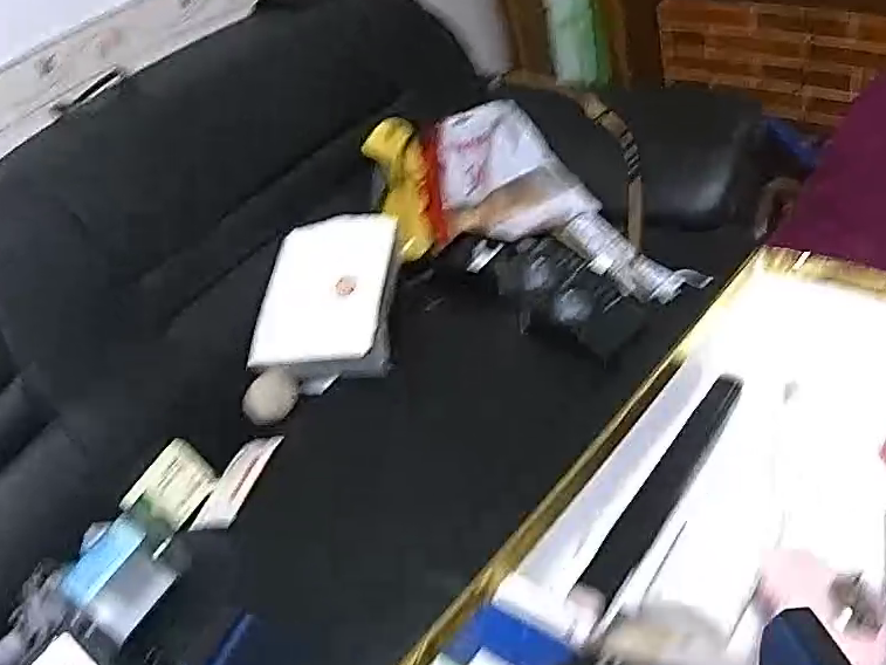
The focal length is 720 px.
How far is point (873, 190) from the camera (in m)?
0.456
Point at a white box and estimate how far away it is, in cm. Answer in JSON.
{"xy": [331, 304], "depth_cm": 92.5}
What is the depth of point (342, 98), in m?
1.094
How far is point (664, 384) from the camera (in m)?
0.289
